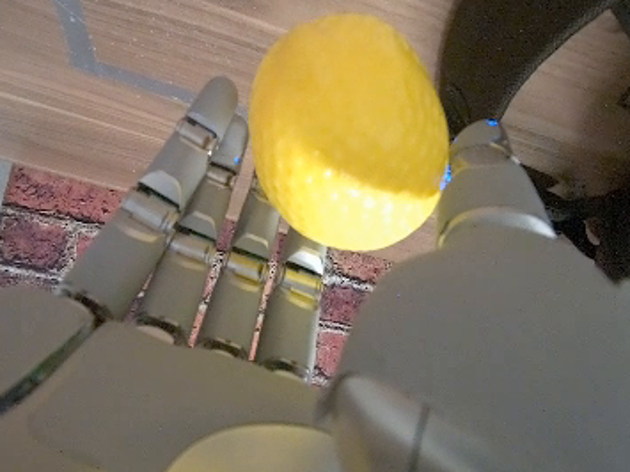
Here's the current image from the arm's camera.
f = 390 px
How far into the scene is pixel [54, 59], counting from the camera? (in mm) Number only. 283
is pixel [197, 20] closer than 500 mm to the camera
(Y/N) Y
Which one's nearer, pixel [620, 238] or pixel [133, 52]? pixel [133, 52]
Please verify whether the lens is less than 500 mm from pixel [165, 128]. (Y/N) Y
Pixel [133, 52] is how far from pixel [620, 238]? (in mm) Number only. 363
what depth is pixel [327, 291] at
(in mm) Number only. 599
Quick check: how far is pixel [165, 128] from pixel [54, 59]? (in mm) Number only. 101
